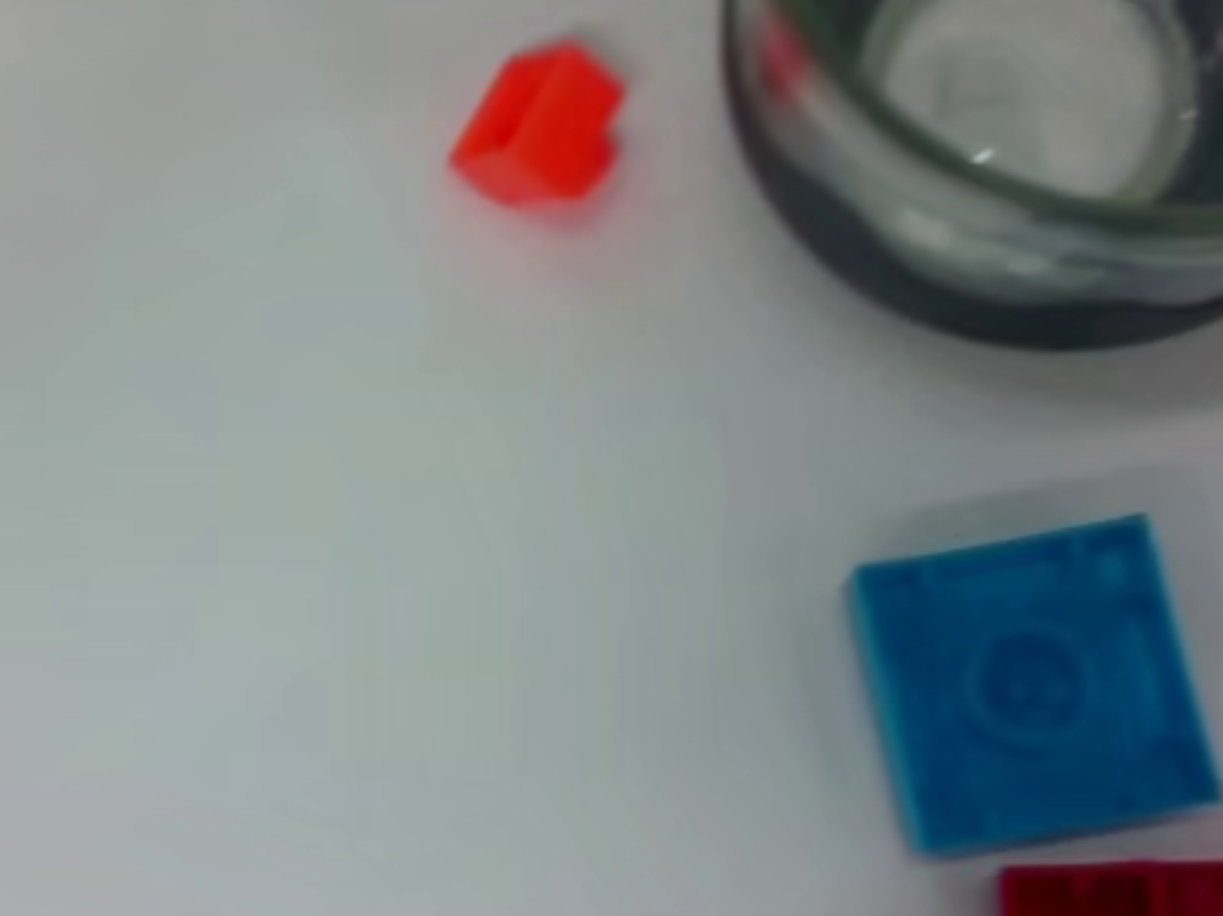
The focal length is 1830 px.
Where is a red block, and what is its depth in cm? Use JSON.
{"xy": [532, 144], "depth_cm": 23.1}
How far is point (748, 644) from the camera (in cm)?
22.0
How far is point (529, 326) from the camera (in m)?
0.23
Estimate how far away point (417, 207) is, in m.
0.23
